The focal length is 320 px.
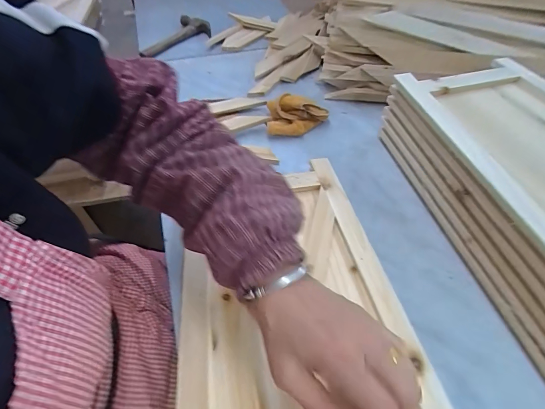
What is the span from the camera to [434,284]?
0.387 m

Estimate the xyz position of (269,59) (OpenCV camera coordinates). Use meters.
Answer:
(-0.007, -0.314, 0.691)

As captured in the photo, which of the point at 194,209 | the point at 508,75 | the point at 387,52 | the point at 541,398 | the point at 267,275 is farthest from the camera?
the point at 387,52

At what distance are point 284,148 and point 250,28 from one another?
0.428m

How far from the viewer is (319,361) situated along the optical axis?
7.78 inches

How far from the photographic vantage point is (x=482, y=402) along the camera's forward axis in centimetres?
30.8

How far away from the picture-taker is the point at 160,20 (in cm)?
86.9

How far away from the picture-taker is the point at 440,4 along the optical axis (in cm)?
56.4

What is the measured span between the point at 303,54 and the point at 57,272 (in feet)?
2.156

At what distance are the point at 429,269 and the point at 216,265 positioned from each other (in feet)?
0.948

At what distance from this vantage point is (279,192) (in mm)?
276

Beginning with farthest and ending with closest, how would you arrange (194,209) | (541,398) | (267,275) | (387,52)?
(387,52), (541,398), (194,209), (267,275)

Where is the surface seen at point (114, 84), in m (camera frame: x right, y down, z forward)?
(-0.118, -0.090, 0.239)

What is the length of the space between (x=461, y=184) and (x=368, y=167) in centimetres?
15.2

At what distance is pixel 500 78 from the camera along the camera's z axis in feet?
1.549

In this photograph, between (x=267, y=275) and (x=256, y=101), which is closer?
(x=267, y=275)

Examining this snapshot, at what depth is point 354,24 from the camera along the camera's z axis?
0.554 m

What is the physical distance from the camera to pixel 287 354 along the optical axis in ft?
0.684

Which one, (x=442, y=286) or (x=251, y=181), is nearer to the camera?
(x=251, y=181)

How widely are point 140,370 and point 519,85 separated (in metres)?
0.609

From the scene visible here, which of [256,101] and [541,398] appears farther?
[256,101]

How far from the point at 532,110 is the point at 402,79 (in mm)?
170

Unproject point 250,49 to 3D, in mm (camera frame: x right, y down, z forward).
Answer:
(-51, -359, 740)
